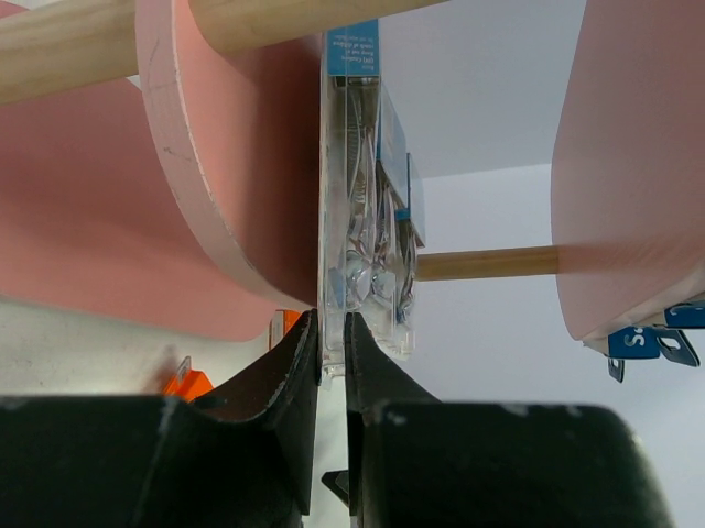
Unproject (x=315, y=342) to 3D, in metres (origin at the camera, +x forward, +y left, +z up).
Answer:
(0.119, 0.009, -0.020)

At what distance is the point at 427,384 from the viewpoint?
84.4cm

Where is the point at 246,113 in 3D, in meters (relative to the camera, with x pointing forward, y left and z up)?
(0.171, 0.041, 0.062)

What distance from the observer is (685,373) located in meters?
0.71

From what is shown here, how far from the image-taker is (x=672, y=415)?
70.9 cm

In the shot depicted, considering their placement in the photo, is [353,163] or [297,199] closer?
[353,163]

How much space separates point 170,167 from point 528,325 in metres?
0.77

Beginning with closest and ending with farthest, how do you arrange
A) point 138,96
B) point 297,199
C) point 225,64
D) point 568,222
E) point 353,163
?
point 225,64
point 353,163
point 297,199
point 138,96
point 568,222

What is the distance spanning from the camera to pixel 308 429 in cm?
9.3

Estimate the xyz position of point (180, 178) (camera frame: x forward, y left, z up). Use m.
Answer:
(0.146, 0.058, 0.030)

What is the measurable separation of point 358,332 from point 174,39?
10.7cm

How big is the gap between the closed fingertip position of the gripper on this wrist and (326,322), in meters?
0.005

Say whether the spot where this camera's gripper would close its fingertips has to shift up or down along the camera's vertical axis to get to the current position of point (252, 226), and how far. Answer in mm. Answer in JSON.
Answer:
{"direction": "up", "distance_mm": 34}

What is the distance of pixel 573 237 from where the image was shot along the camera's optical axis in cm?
35.0

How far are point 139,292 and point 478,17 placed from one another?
1.626ft

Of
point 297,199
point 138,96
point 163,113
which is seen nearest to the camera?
point 163,113

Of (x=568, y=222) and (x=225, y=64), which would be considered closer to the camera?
(x=225, y=64)

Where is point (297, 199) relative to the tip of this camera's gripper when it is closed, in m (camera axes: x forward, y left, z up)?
(0.065, 0.021, 0.051)

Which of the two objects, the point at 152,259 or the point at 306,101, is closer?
the point at 306,101

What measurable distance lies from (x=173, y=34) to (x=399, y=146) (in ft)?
0.78

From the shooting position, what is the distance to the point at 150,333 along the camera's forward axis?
1.225ft

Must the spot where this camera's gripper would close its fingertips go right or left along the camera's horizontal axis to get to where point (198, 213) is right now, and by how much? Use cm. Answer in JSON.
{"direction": "left", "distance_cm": 4.8}

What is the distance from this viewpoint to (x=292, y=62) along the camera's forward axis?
21.3 cm

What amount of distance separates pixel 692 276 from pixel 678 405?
2.411ft

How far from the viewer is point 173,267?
1.196 feet

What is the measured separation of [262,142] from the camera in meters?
0.18

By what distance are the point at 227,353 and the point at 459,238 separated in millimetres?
539
